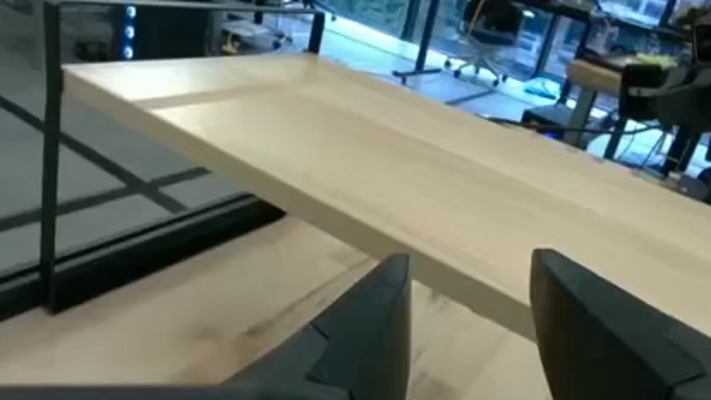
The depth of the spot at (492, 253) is 203 mm.
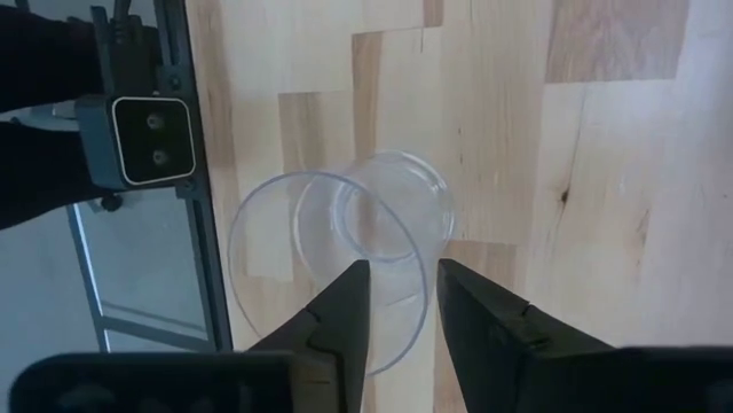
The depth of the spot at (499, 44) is 159 mm.
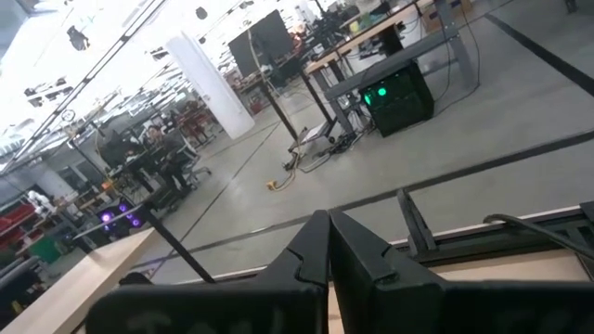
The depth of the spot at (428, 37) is 2377 mm.
